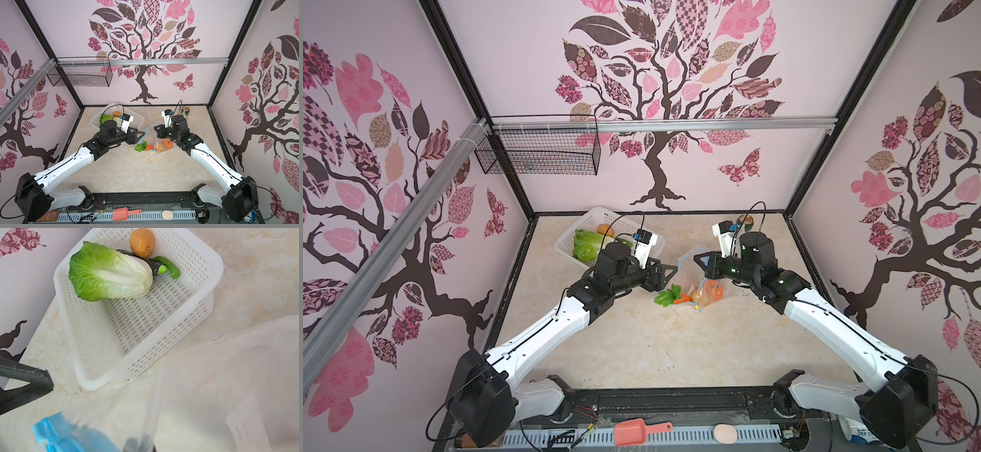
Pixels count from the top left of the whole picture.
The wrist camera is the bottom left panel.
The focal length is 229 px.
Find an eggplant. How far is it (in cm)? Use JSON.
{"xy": [157, 266], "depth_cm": 46.8}
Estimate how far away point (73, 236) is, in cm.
80.6
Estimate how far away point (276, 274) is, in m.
0.362
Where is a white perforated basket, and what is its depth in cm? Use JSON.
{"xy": [174, 322], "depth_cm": 30.1}
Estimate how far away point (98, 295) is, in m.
0.480
